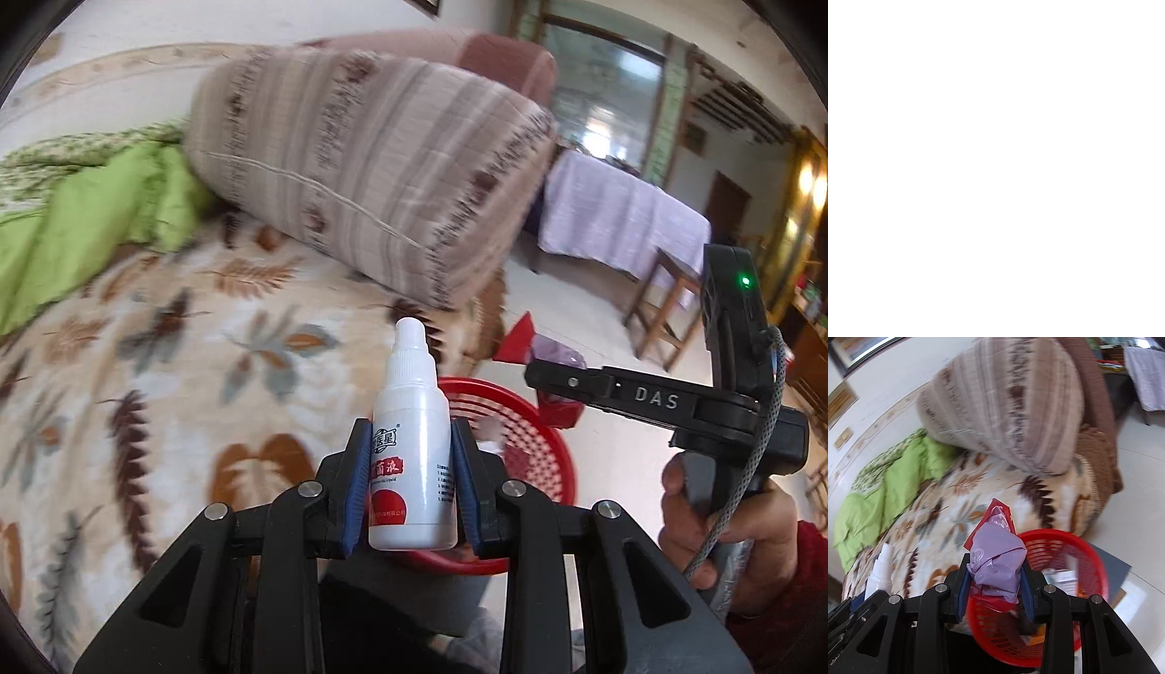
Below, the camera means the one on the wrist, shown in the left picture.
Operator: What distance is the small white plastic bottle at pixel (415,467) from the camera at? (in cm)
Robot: 9.7cm
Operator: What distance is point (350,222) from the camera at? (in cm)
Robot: 43.8cm
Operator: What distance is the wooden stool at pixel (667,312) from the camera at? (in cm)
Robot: 111.9cm
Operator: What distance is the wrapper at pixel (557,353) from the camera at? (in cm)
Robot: 19.0cm
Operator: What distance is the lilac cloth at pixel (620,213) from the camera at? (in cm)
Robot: 134.2cm
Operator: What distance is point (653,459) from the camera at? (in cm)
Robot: 81.4cm
